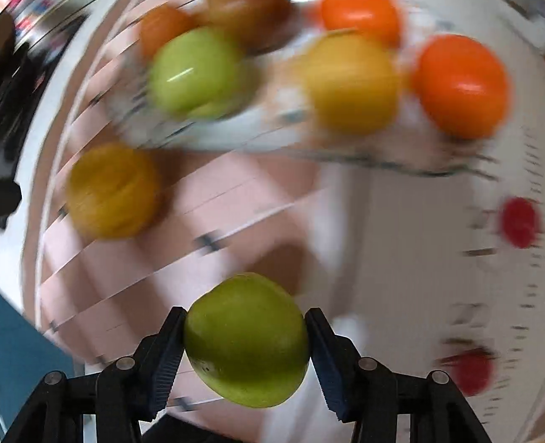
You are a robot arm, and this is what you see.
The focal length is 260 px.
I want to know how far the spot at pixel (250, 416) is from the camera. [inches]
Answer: 5.4 inches
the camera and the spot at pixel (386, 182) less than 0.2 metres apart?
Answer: yes
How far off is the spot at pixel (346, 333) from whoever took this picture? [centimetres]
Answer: 13.6 centimetres
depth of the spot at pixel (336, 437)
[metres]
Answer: 0.125 metres
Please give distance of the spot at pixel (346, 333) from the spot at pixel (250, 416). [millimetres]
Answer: 86 millimetres
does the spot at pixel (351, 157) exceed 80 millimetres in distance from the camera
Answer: yes
